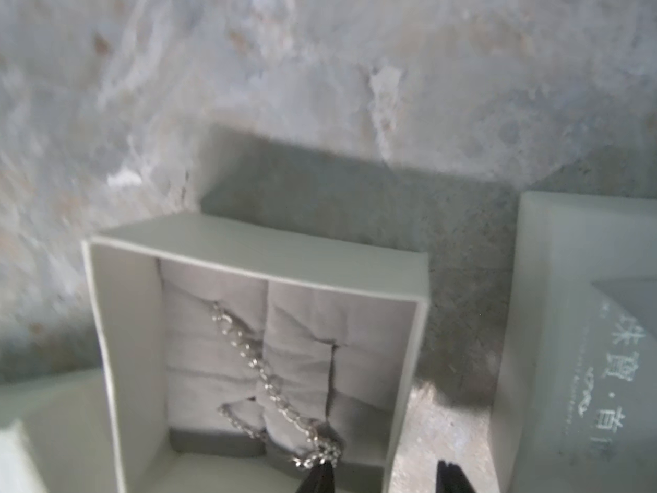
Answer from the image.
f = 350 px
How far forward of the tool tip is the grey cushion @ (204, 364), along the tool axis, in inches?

1.0 in

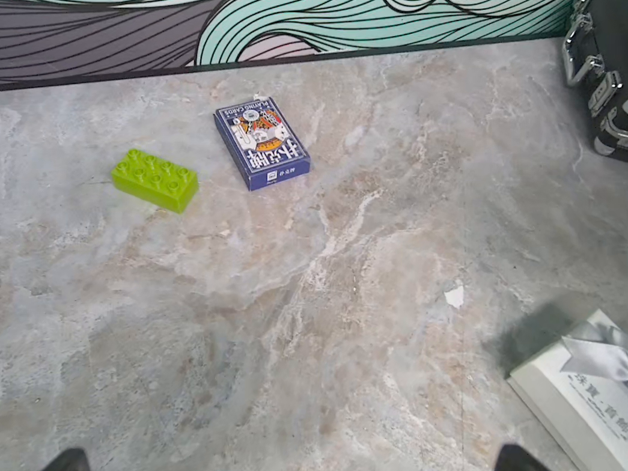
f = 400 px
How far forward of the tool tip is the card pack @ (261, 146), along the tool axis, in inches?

11.7 in

